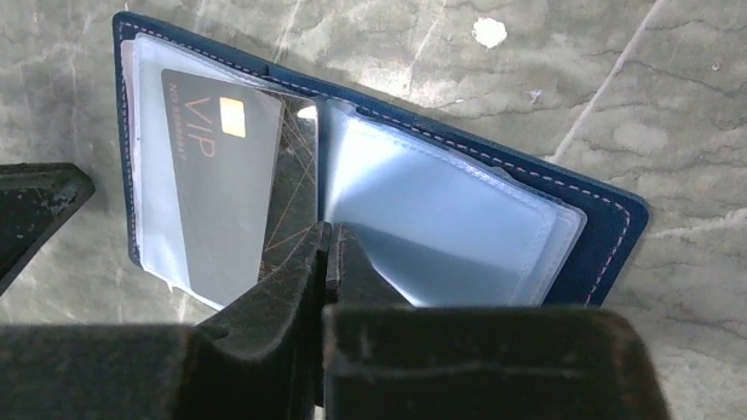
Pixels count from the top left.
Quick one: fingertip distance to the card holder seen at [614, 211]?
7.2 cm
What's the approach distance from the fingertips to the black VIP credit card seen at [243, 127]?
2.9 cm
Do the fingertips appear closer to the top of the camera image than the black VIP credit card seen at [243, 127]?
No
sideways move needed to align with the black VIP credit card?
Left by 2.7 cm
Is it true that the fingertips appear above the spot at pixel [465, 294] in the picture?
Yes
